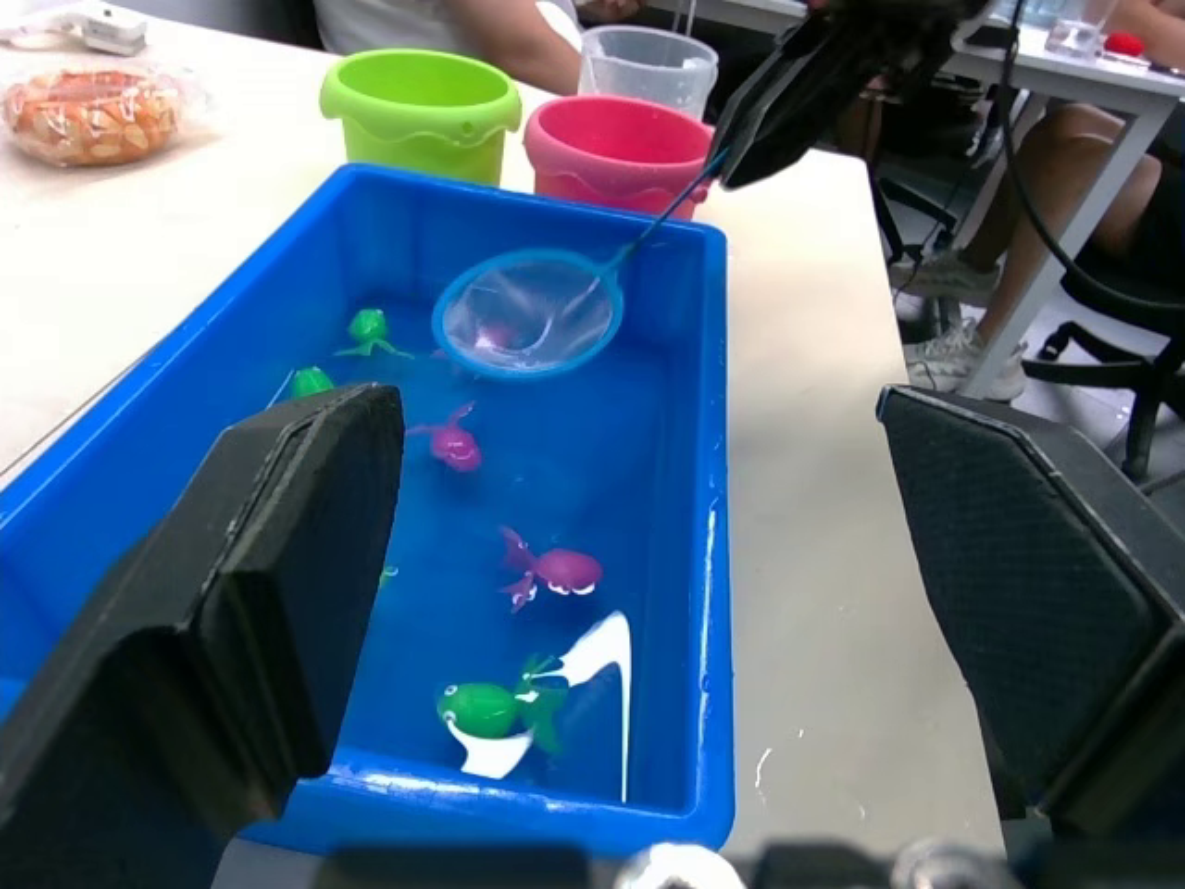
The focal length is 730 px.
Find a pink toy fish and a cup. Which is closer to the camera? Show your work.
Pink toy fish: at (569, 573), depth ≈ 24.4 cm
Cup: at (417, 110), depth ≈ 37.1 cm
Depths: 24.4 < 37.1
Closer to the camera: pink toy fish
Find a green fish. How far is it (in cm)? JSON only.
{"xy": [367, 328], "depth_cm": 33.4}
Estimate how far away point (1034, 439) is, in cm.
7.0
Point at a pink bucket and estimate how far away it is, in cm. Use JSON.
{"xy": [639, 134], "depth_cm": 41.4}
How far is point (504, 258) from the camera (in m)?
0.326
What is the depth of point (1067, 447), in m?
0.070
